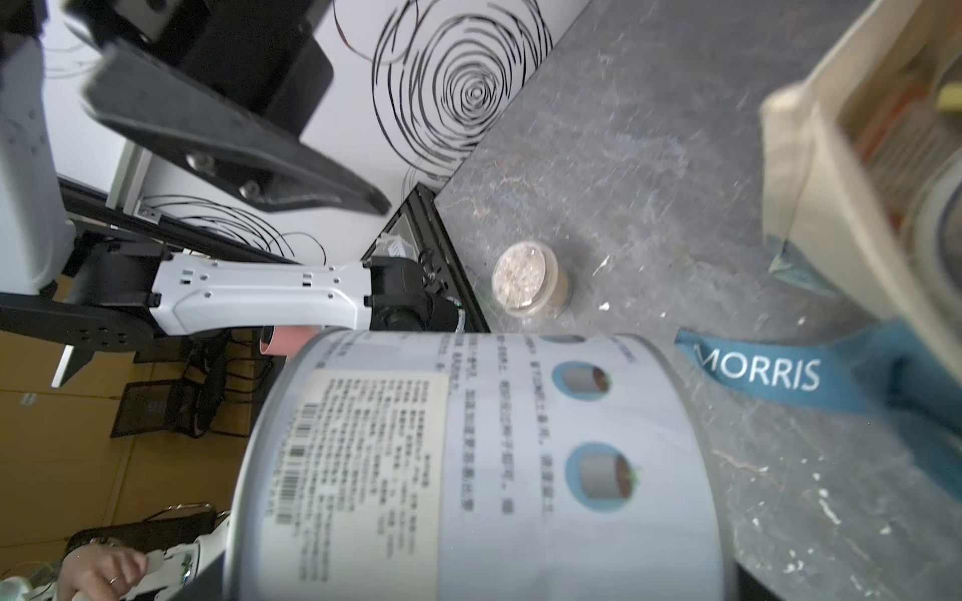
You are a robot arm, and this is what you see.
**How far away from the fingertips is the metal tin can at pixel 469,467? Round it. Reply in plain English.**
The metal tin can at pixel 469,467 lies roughly 4 cm from the fingertips.

